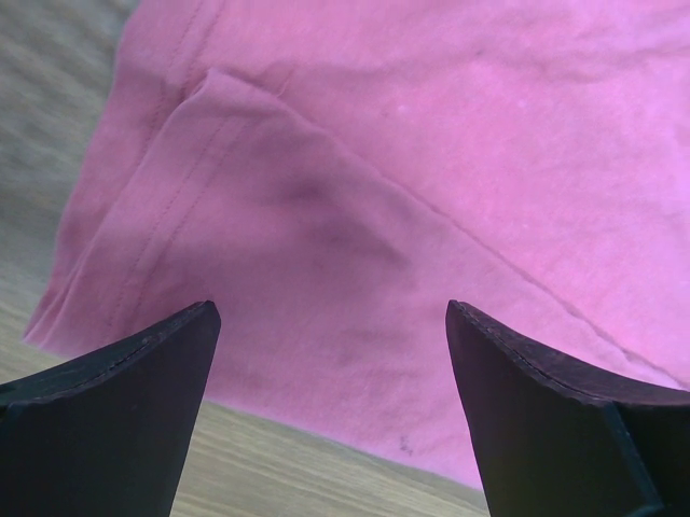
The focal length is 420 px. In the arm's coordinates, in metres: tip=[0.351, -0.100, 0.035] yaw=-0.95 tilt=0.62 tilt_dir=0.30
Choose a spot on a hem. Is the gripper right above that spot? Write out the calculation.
Hem: at (168, 221)
Going straight down, the gripper lands at: (322, 290)
Error right in the image: about -0.053 m
Error up in the image: about 0.031 m
Image right, in the arm's axes = (cos(yaw), sin(yaw)) = (cos(-0.95), sin(-0.95)) = (0.582, -0.813)
Image up, in the arm's axes = (-sin(yaw), cos(yaw)) = (0.813, 0.582)
Move = error right * image right + error up * image up = -0.053 * (0.582, -0.813) + 0.031 * (0.813, 0.582) = (-0.006, 0.061) m
Target = tip + move = (0.351, -0.100) + (-0.006, 0.061) = (0.345, -0.039) m
Distance to move = sqrt((-0.006)^2 + 0.061^2) = 0.061 m
Lined up (within 0.02 m)? 0.061 >= 0.02, so no
